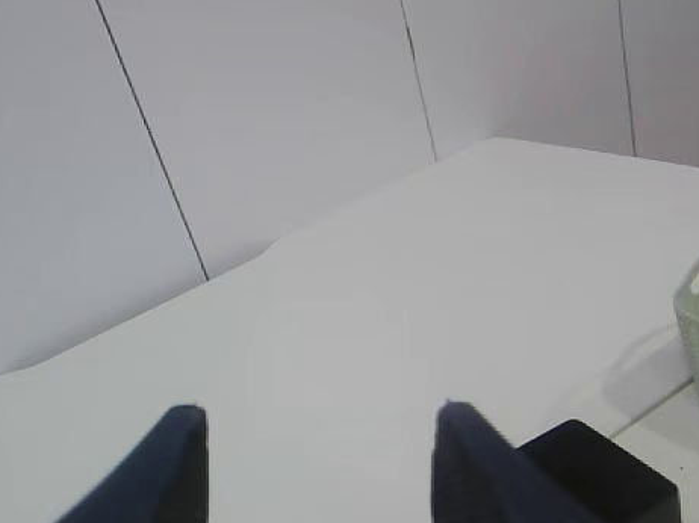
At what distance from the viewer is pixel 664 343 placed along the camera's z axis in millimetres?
635

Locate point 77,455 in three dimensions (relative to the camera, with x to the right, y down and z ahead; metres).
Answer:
(-0.262, 0.188, 0.707)

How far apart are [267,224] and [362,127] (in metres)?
0.198

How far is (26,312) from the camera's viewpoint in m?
0.911

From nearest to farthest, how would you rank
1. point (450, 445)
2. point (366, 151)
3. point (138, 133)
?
point (450, 445), point (138, 133), point (366, 151)

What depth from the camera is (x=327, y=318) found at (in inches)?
32.16

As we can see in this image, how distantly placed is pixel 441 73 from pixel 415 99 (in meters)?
0.056

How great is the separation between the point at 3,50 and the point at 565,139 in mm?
885

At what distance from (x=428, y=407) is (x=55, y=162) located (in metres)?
0.544

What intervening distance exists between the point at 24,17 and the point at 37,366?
0.412 metres

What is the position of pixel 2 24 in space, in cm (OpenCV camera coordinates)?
(-38.4, -26.2, 80.7)

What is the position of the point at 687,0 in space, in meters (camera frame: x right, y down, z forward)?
(0.577, -0.447, 1.324)

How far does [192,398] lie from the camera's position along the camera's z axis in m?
0.744

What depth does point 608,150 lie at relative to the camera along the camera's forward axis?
1346 millimetres

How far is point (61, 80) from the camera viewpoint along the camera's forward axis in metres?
0.855

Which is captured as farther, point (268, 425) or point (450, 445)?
point (268, 425)

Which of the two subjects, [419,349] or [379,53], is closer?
[419,349]

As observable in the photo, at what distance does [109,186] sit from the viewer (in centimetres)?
92.1

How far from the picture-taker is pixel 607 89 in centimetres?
129.9

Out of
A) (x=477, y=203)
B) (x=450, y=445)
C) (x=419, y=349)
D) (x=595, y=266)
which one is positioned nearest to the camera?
(x=450, y=445)

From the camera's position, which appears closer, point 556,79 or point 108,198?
point 108,198

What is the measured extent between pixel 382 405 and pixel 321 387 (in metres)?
0.074

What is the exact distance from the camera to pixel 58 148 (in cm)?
87.7
